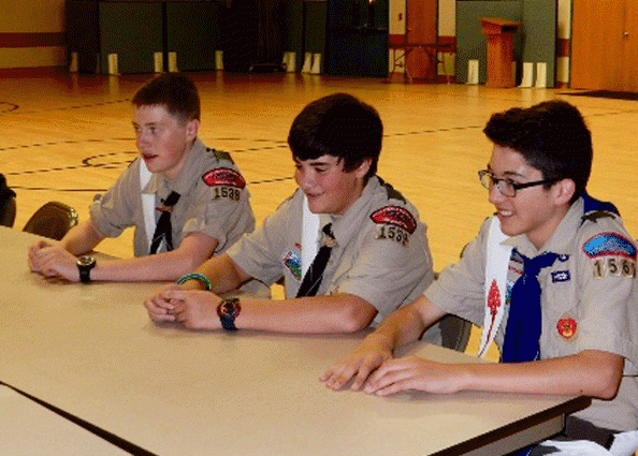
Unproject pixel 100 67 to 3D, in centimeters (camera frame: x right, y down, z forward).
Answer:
(-430, -317, 2241)

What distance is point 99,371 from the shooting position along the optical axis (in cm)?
235

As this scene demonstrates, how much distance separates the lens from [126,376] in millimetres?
2324

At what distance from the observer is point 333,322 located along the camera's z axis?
2.69 meters

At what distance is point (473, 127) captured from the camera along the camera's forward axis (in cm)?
1336

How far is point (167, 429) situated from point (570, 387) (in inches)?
32.0

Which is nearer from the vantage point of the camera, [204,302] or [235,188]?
[204,302]

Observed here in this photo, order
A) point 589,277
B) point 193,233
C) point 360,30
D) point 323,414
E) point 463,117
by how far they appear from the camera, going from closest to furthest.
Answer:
point 323,414, point 589,277, point 193,233, point 463,117, point 360,30

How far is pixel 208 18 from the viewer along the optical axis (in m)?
23.7

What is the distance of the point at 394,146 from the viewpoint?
38.4 feet

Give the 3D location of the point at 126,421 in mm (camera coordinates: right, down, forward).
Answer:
(-347, 348, 2061)

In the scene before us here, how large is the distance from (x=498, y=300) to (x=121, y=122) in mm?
12143

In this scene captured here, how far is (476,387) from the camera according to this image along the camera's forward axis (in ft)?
7.32

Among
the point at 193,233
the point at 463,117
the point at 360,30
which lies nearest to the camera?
the point at 193,233

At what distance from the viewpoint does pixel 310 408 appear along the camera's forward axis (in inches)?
83.4

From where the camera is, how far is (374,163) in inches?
121

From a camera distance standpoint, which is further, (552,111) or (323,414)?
(552,111)

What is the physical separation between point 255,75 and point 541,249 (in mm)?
20226

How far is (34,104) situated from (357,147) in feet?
47.9

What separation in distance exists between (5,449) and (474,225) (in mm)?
5994

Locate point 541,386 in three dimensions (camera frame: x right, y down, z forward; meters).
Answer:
(0.44, 0.32, 2.23)

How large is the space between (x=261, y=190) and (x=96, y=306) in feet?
20.6

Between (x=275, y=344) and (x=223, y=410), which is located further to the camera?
(x=275, y=344)
